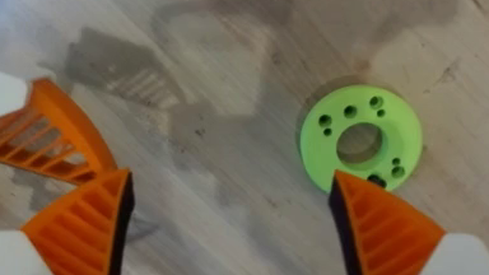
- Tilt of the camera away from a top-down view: 16°
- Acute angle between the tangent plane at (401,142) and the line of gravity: 87°
